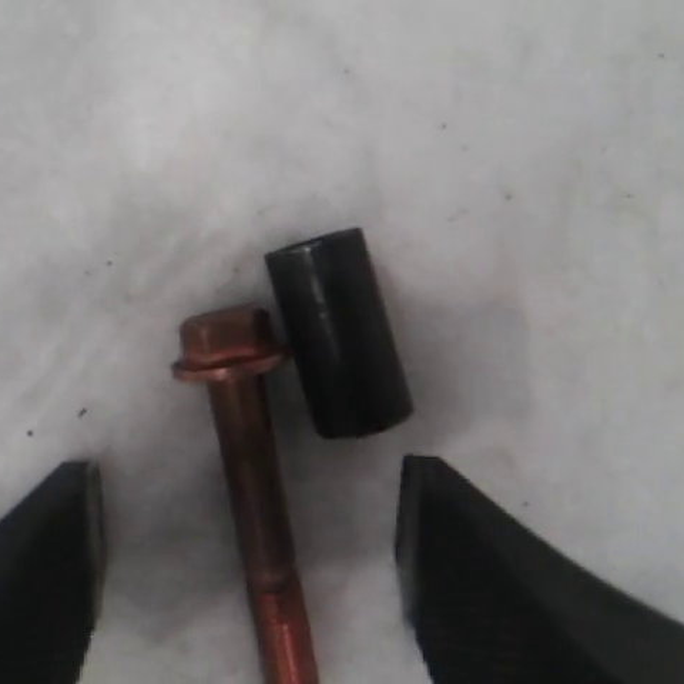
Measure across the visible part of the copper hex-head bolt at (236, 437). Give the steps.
True size ~ 5.7 cm
Edge pixels: (224, 309), (255, 624)
Size in the image = sqrt((255 - 224)**2 + (624 - 309)**2) = 317 px
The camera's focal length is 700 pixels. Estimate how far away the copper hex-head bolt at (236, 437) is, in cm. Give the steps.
Distance = focal length * true size / size in the image = 700 * 5.7 / 317 = 12.6 cm
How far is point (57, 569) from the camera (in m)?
0.093
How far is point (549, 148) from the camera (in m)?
0.143
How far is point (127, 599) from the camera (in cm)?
12.6
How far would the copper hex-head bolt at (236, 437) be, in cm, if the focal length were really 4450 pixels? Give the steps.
Distance = focal length * true size / size in the image = 4450 * 5.7 / 317 = 80.0 cm
